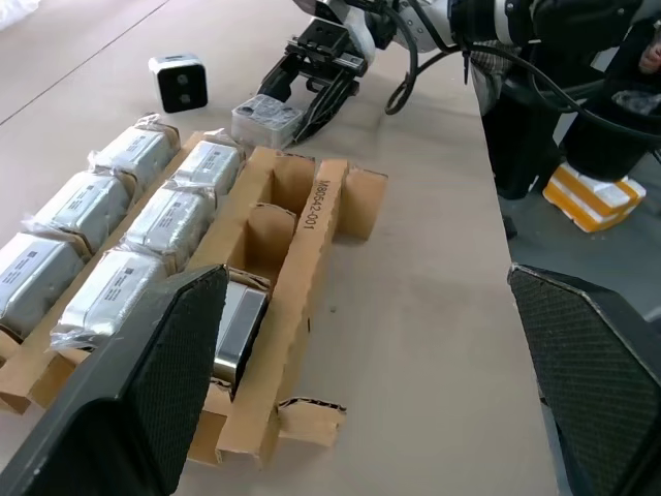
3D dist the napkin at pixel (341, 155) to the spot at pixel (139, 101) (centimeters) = napkin not found
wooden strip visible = no
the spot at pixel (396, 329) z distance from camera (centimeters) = 21.6
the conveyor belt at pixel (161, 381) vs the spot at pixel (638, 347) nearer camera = can't see any conveyor belt
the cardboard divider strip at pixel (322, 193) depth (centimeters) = 23.5
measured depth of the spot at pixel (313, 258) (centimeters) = 20.1
